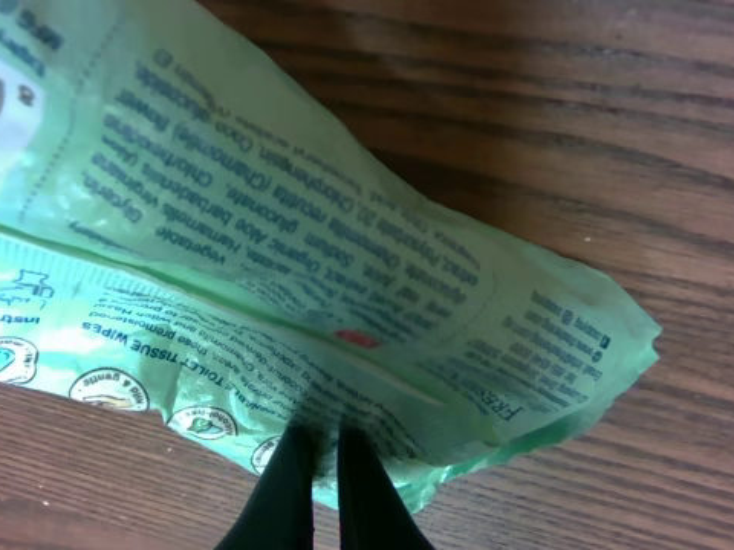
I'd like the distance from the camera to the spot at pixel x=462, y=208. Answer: approximately 8.8 cm
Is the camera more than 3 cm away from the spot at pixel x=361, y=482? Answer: yes
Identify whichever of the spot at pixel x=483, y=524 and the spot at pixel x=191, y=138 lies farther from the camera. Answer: the spot at pixel x=483, y=524
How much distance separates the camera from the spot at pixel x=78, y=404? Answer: approximately 12.5 cm
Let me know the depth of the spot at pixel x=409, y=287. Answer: approximately 6.9 cm
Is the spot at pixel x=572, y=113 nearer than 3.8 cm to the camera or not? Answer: no
